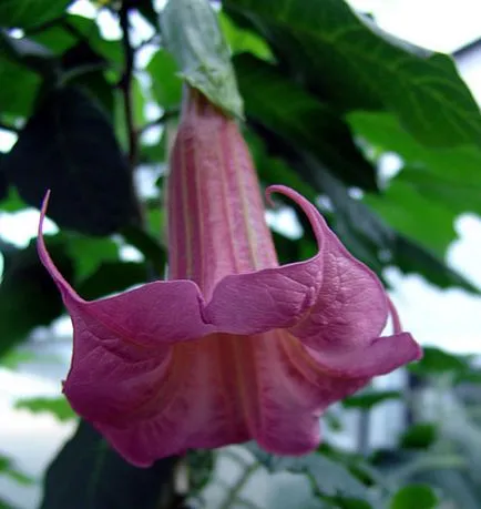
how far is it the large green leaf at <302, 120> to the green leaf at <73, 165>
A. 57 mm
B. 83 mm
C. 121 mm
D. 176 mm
C
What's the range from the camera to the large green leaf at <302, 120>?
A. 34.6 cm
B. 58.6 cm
B
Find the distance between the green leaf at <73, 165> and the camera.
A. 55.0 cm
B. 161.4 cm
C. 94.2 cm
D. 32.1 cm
A
